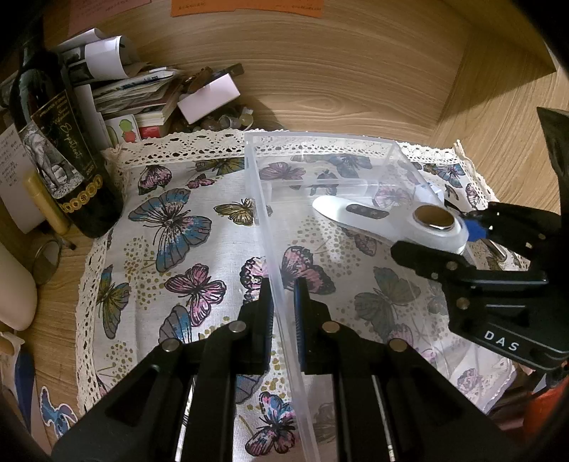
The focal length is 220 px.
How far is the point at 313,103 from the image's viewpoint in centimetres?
31.3

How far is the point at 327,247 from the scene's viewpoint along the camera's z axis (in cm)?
20.0

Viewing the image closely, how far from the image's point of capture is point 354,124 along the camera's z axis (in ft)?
1.167

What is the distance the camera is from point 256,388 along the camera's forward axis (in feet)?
0.397

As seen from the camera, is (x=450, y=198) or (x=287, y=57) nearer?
(x=287, y=57)

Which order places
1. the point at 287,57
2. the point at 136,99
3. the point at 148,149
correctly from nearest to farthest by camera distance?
the point at 136,99 → the point at 148,149 → the point at 287,57

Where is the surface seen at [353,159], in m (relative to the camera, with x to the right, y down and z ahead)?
(0.073, -0.076, 0.216)

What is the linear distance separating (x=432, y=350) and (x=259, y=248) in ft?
0.629

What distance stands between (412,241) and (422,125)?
0.406 meters

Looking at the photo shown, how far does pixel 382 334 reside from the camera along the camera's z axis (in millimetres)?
155

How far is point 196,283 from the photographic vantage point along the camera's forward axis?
0.163 metres

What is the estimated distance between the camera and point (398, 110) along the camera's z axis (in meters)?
0.338

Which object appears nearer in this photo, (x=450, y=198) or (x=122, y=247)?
(x=122, y=247)

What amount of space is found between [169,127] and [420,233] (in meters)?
0.271

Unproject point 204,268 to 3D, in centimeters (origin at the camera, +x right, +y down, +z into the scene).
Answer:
(-6.6, 3.2, 17.1)

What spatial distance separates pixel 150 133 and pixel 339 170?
0.709 ft

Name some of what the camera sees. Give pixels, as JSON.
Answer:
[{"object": "wooden counter", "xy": [46, 341]}, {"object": "clear rectangular plastic bin", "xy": [356, 140]}, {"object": "dark wine bottle", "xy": [60, 149]}]

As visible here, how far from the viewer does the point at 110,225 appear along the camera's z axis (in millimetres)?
186
